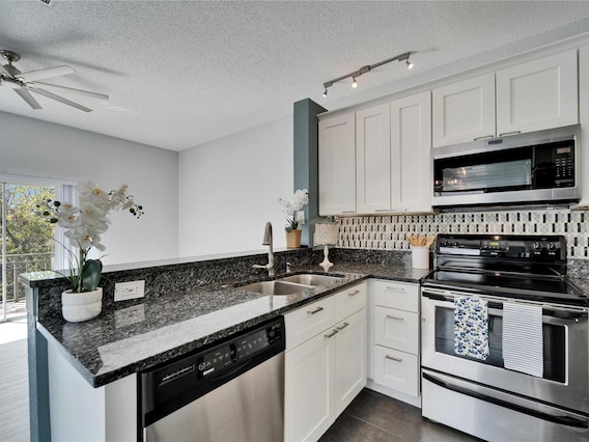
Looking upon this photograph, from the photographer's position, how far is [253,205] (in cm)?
404

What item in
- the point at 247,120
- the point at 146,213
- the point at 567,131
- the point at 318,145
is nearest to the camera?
the point at 567,131

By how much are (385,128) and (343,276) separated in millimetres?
1353

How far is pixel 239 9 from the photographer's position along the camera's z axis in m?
1.77

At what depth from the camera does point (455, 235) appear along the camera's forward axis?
2.24 meters

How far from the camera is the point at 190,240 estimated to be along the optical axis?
5058 millimetres

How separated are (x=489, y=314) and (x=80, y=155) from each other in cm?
520

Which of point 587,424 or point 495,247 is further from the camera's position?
point 495,247

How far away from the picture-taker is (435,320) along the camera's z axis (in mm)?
1765

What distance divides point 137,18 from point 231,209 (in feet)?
9.10

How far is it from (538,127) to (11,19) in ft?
11.7

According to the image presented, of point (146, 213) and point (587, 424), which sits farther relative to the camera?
point (146, 213)

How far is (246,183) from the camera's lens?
4.14 meters

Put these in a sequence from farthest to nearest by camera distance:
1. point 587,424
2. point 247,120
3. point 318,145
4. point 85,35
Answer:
point 247,120, point 318,145, point 85,35, point 587,424

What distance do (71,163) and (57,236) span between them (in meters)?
1.11

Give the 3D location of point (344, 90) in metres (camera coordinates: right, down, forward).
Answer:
(0.53, -1.36, 2.83)

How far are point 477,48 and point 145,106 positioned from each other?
11.2 feet

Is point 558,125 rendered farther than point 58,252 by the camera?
No

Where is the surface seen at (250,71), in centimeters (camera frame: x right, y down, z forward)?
(-40, -137, 249)

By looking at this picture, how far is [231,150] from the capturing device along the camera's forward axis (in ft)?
14.3

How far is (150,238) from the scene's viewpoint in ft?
15.9

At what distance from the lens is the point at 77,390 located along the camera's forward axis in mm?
860

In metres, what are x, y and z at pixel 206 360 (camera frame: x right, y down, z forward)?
(-0.30, 0.47, 0.92)
